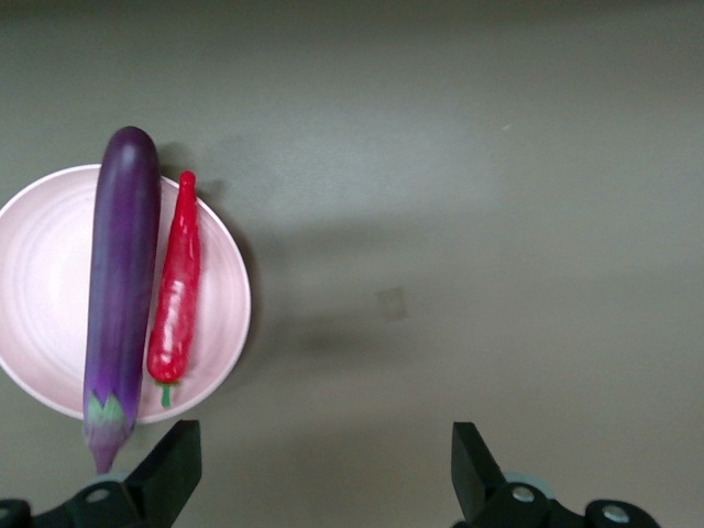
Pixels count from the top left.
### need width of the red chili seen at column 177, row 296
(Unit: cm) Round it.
3 centimeters.

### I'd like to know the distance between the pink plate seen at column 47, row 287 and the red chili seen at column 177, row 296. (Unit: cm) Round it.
11 centimeters.

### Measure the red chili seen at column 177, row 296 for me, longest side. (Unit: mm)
144 millimeters.

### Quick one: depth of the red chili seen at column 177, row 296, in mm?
316 millimeters.

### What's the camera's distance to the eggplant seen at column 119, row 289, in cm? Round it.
29 centimeters.

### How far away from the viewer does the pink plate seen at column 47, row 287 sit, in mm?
332 millimeters.

